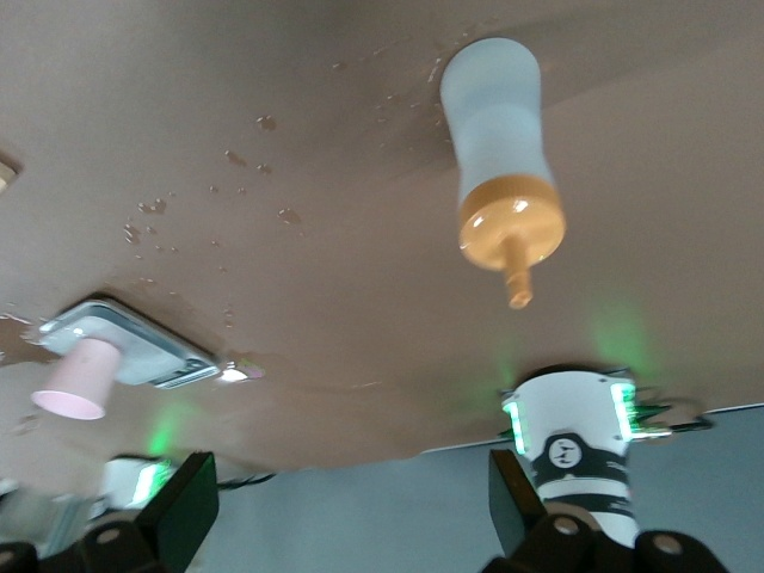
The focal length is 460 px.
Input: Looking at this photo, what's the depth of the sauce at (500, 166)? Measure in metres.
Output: The depth of the sauce at (500, 166) is 0.248 metres.
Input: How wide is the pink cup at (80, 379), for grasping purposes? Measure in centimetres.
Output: The pink cup at (80, 379) measures 7.3 centimetres across.
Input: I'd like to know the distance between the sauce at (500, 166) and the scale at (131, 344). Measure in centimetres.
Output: The 3D distance between the sauce at (500, 166) and the scale at (131, 344) comes to 56.2 centimetres.
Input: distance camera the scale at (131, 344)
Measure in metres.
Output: The scale at (131, 344) lies at roughly 0.615 metres from the camera.
